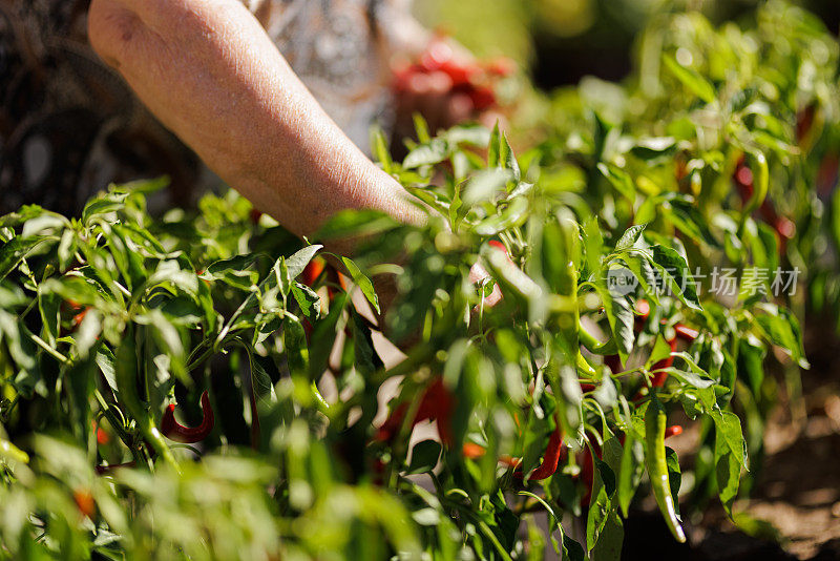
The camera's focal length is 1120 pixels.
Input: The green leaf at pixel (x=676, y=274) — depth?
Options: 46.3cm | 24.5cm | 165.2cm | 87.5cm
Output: 87.5cm
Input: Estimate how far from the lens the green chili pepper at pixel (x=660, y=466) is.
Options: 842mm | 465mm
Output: 842mm
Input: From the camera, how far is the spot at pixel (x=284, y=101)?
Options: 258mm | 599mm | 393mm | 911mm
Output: 911mm
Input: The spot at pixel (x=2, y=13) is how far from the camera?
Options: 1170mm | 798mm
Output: 1170mm
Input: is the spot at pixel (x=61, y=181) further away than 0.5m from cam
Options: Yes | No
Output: Yes
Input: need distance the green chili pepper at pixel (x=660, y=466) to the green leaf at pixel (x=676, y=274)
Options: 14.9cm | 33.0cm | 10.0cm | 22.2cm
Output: 14.9cm
